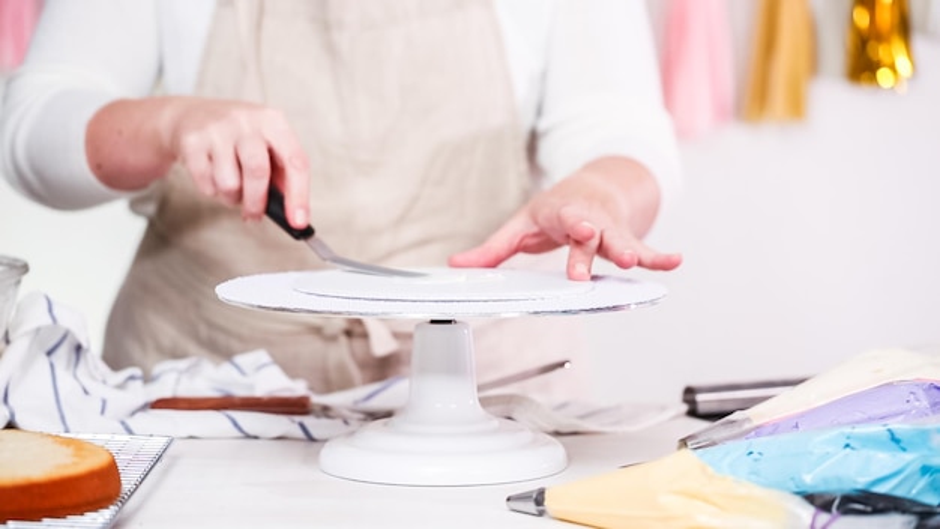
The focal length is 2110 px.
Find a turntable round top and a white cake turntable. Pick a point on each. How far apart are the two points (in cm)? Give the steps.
Turntable round top: at (437, 295), depth ~ 136.3 cm
White cake turntable: at (442, 364), depth ~ 143.4 cm
Difference in the image plane ~ 4.8 cm
Depth difference = 143.4 - 136.3 = 7.1 cm
Straight-line distance = sqrt(difference in the image plane**2 + depth difference**2) = sqrt(4.8**2 + 7.1**2) = 8.6 cm
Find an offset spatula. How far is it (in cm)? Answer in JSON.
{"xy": [322, 245], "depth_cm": 154.6}
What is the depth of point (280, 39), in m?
2.017
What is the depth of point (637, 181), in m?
1.816
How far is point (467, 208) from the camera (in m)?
2.035
